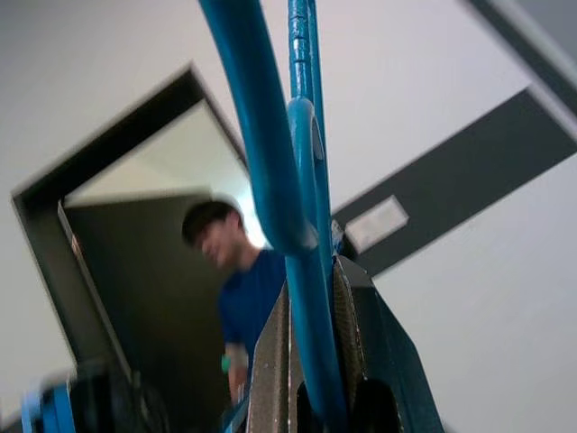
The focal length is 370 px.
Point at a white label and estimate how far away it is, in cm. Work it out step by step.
Pixel: (365, 230)
Edge pixels: (351, 240), (401, 208)
Apparent size = sqrt((401 - 351)**2 + (240 - 208)**2) = 59 px
Real size ~ 16.5 cm
Depth = focal length * real size / apparent size = 370 * 16.5 / 59 = 103.5 cm
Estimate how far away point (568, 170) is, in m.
0.941
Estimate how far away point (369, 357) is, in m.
0.066
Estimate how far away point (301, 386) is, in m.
0.066
